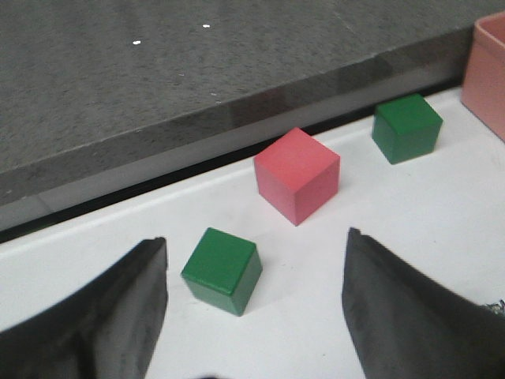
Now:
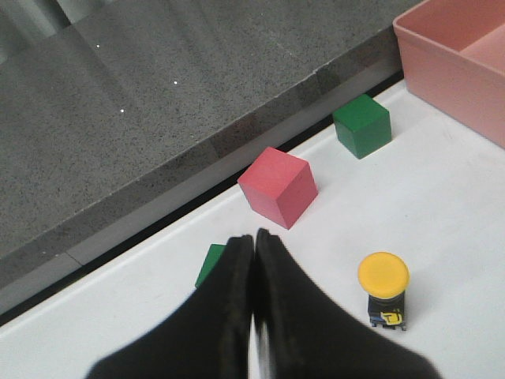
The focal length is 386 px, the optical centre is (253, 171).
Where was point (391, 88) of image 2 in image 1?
[442, 94]
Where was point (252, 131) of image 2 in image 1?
[283, 105]
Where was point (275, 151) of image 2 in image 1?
[305, 136]
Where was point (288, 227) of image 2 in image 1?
[296, 224]
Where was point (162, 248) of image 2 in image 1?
[148, 211]
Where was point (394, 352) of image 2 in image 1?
on the gripper
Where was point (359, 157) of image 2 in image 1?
[392, 162]
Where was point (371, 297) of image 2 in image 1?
hidden
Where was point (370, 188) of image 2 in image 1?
[399, 203]
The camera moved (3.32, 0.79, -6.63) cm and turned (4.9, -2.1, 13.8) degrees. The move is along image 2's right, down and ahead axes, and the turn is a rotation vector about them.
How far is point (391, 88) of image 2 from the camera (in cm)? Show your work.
In image 1: (442, 94)
Lens distortion: small
Without the rotation = (442, 94) rotated by (-4.9, 2.1, -13.8) degrees = (436, 82)
Parallax in x = 436 − 391 = 45 px
Pixels from centre = 436 − 253 = 183 px
Depth = (focal length × move right − pixels from centre × move ahead) ÷ parallax = (386 × 3.32 − 183 × (-6.63)) ÷ 45 = (1281.52 − (-1213.29)) ÷ 45 = 2494.81 ÷ 45 = 55.4 cm
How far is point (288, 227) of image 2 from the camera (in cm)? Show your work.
In image 1: (296, 224)
Lens distortion: small
Without the rotation = (296, 224) rotated by (-4.9, 2.1, -13.8) degrees = (327, 244)
Parallax in x = 327 − 288 = 39 px
Pixels from centre = 327 − 253 = 74 px
Depth = (focal length × move right − pixels from centre × move ahead) ÷ parallax = (386 × 3.32 − 74 × (-6.63)) ÷ 39 = (1281.52 − (-490.62)) ÷ 39 = 1772.14 ÷ 39 = 45.4 cm
